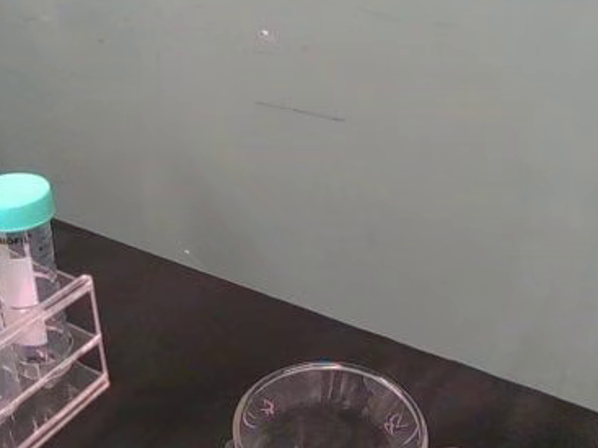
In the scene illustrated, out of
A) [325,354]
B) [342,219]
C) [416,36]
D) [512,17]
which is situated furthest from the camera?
[342,219]

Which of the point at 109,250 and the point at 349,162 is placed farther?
the point at 349,162

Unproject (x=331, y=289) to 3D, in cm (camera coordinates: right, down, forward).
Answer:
(4.6, 9.2, 90.4)

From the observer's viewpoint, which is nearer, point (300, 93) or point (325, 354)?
point (325, 354)

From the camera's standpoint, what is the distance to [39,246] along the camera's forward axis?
29.3cm

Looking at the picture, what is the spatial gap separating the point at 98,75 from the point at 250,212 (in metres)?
0.29

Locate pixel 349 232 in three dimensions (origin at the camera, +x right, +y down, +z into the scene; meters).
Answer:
(0.066, 0.011, 0.840)

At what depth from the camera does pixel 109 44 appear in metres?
0.87

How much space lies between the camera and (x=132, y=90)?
891 mm

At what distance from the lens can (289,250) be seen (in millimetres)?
903

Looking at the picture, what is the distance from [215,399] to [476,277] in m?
0.51

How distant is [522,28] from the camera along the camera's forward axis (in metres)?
0.62

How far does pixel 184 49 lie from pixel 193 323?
0.51 m

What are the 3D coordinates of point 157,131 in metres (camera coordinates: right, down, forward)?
(-0.200, -0.131, 0.908)

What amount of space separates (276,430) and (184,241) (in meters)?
0.86

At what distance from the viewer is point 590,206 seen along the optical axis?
2.211ft

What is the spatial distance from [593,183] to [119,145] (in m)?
0.65

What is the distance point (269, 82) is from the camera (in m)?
0.78

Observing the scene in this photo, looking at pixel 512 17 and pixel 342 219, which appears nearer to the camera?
pixel 512 17

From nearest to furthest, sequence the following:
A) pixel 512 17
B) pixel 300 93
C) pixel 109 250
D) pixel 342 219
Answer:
pixel 109 250 < pixel 512 17 < pixel 300 93 < pixel 342 219

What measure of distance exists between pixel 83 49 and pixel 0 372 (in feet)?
2.30

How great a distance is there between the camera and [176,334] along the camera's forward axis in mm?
392

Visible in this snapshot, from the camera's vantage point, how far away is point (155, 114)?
894mm
